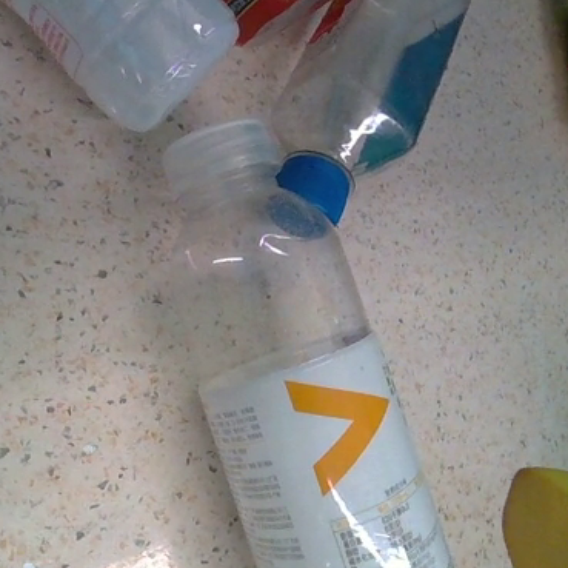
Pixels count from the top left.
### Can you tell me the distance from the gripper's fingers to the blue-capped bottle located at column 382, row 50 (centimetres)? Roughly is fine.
Looks like 21 cm.

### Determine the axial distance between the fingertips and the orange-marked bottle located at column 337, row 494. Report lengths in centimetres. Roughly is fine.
Estimated 7 cm.

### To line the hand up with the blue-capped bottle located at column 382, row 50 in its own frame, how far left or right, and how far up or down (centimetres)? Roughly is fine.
Shift 7 cm right and 5 cm up.

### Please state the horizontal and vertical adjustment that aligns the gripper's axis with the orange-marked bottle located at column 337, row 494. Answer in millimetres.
Shift 41 mm right and 69 mm down.

